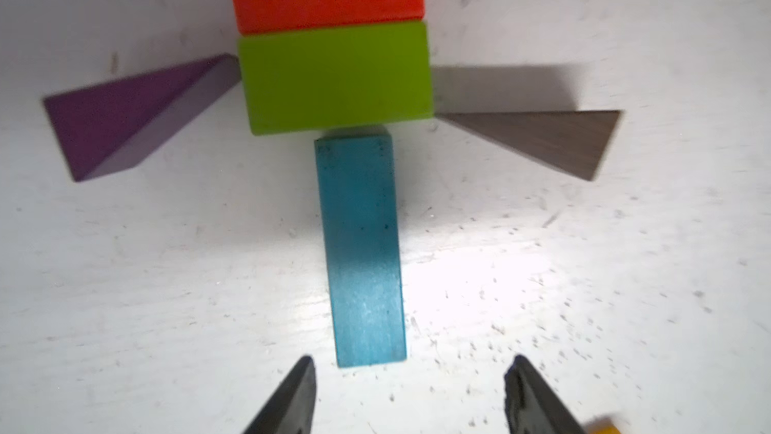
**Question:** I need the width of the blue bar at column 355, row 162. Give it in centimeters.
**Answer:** ~2.9 cm

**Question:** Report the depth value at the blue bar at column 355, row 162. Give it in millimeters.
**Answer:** ~132 mm

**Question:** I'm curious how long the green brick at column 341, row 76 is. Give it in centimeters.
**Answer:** ~5.9 cm

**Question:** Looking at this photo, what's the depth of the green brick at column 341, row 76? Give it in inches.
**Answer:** ~4.4 in

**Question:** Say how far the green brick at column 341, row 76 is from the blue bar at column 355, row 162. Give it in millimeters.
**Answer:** ~32 mm

